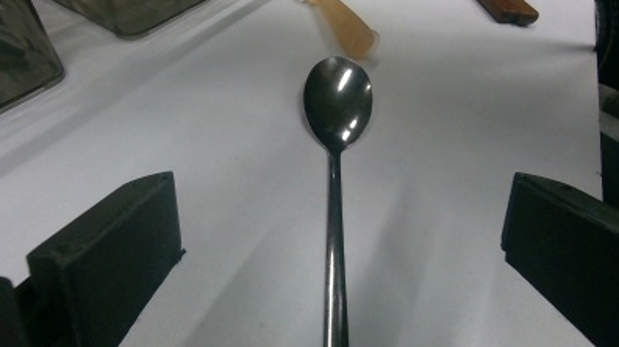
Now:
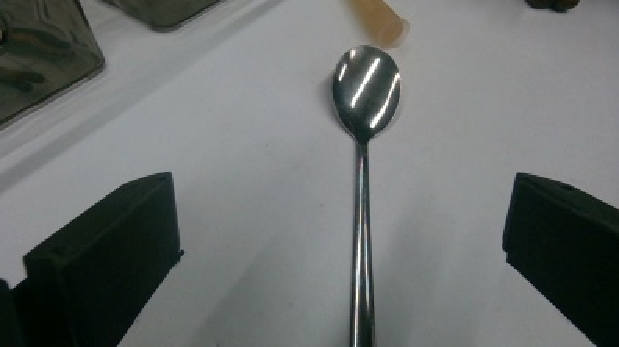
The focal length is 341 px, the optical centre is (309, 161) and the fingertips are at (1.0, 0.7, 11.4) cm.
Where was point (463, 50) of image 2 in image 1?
[432, 61]
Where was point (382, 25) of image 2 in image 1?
[353, 37]
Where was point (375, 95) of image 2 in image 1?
[347, 106]
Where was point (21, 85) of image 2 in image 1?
out of view
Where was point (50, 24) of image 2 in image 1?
[2, 29]
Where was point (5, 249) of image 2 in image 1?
out of view
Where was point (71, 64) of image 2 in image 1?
[25, 73]
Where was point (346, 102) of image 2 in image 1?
[318, 114]
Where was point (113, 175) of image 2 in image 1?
[84, 184]
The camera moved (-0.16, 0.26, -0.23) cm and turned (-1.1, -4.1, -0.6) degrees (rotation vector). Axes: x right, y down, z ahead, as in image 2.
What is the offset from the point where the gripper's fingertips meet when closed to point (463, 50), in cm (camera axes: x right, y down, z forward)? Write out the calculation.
In image 1: (432, 61)
Lens distortion: small
Without the rotation = (432, 61) rotated by (1.1, 4.1, 0.6) degrees = (462, 52)
Disparity in y = 52 - 50 = 2 px, too small to triangulate
Depth ~ 22.4 cm
Right of the camera = (x - centre x) * depth / focal length = (463 - 309) * 22.4 / 341 = 10.1 cm
Down from the camera = (y - centre y) * depth / focal length = (50 - 161) * 22.4 / 341 = -7.3 cm
From the fingertips = (right, down, depth) - fingertips = (10.1, -7.3, 22.4) - (1.0, 0.7, 11.4) = (9.1, -8.0, 11.0) cm
Would closing now pinch that exact spot? no
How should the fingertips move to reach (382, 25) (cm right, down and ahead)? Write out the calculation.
In image 1: (353, 37)
Lens distortion: small
Without the rotation = (353, 37) rotated by (1.1, 4.1, 0.6) degrees = (380, 29)
Disparity in y = 29 - 25 = 4 px, too small to triangulate
Depth ~ 20.8 cm
Right of the camera = (x - centre x) * depth / focal length = (382 - 309) * 20.8 / 341 = 4.5 cm
Down from the camera = (y - centre y) * depth / focal length = (25 - 161) * 20.8 / 341 = -8.3 cm
From the fingertips = (right, down, depth) - fingertips = (4.5, -8.3, 20.8) - (1.0, 0.7, 11.4) = (3.5, -9.0, 9.4) cm
Would closing now pinch that exact spot? no
